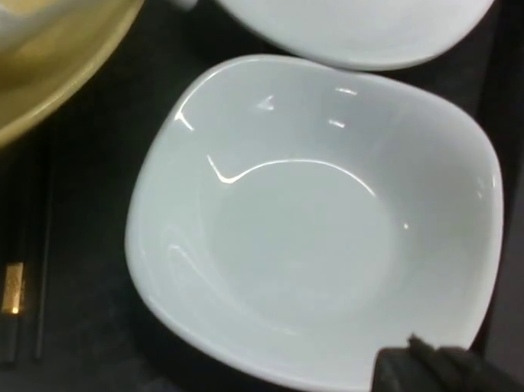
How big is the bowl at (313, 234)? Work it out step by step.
True size ≈ 12.8 cm
Edge pixels: (134, 188), (496, 267)
Apparent size = √((496 - 134)² + (267 - 188)²) = 371 px
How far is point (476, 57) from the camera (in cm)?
30.3
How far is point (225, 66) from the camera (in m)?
0.273
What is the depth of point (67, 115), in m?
0.299
